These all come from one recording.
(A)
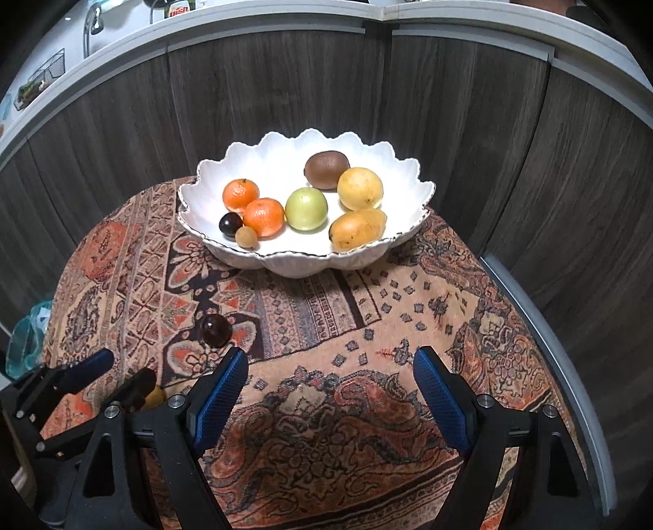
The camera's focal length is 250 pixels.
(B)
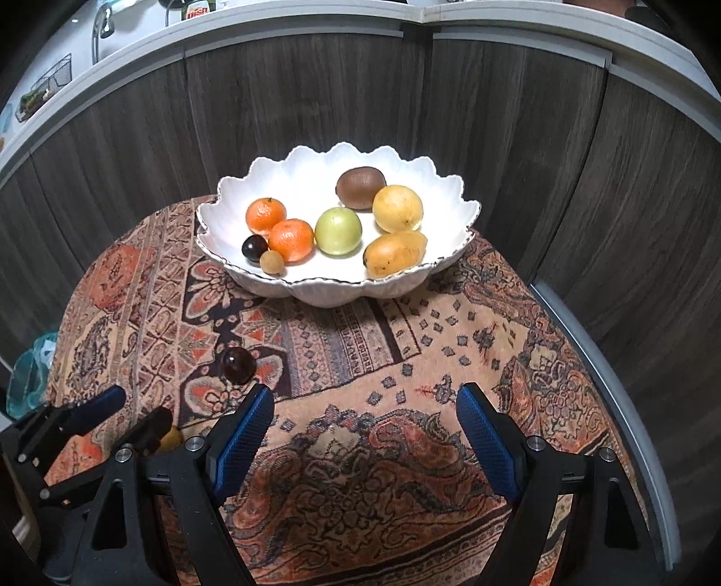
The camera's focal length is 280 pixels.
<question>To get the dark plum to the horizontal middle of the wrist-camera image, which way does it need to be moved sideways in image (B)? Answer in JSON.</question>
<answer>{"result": "right"}</answer>
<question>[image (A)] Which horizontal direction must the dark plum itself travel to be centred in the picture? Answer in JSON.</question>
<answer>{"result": "right"}</answer>
